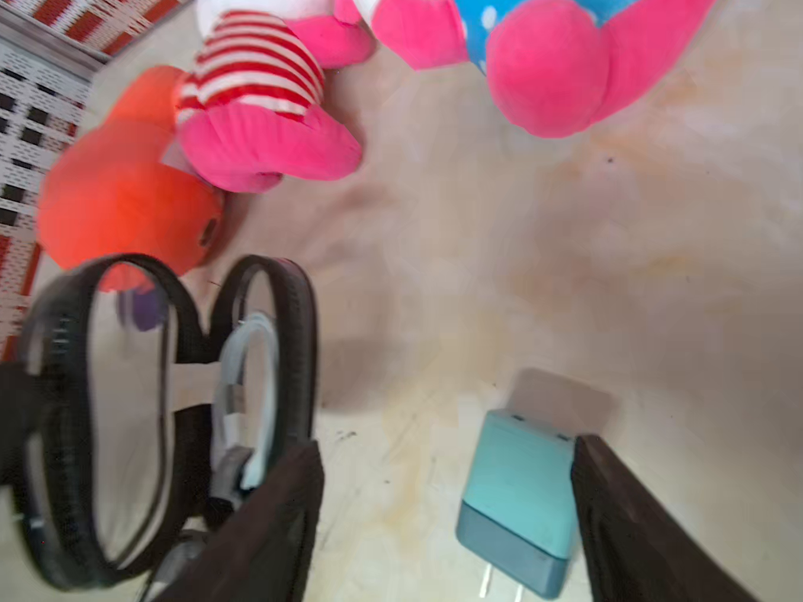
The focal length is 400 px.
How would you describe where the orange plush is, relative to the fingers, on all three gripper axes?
Left by 19.3 centimeters; up by 0.4 centimeters; forward by 15.7 centimeters

